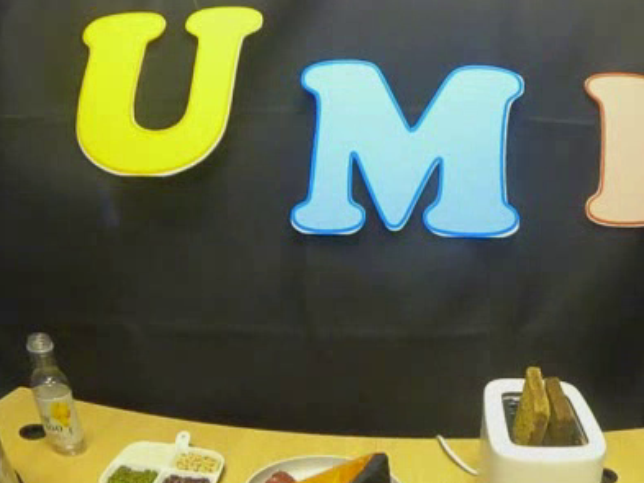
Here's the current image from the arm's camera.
- Camera-to-point at <397, 470> range?
- Somewhere near 0.686 metres.
- What is the true 3D distance from the point at <212, 397> to the point at <79, 338>?
- roughly 0.291 metres
- What depth would a depth sensor at the camera report for the point at <212, 397>?
- Roughly 0.927 metres from the viewpoint.
- The point at <397, 470> and the point at <480, 231>: distance?
- Somewhere around 0.462 metres.
- What depth does the camera see the point at <259, 262> at?
- It's about 0.890 metres away.
- how far between the point at <636, 464> and the point at <251, 392>
- Around 0.666 metres.
- depth of the point at <636, 464>
- I'd estimate 0.604 metres.
